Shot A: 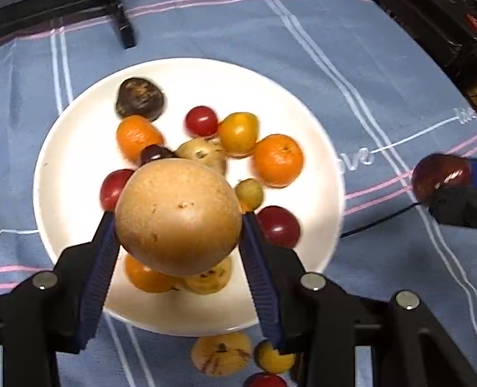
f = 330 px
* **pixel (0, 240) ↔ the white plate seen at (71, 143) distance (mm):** 107
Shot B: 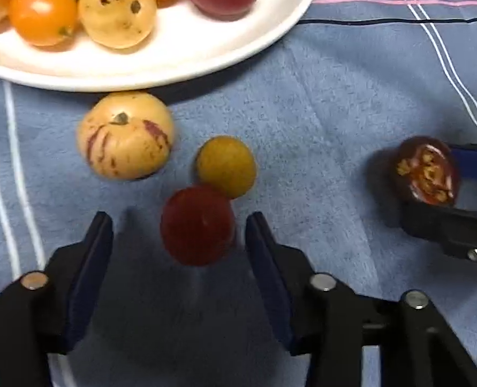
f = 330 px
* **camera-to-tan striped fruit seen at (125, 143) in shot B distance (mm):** 118
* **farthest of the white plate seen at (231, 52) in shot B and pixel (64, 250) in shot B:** white plate seen at (231, 52) in shot B
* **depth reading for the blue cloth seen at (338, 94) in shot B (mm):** 174
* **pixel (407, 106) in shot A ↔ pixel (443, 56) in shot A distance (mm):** 707
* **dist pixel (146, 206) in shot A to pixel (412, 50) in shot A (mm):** 516
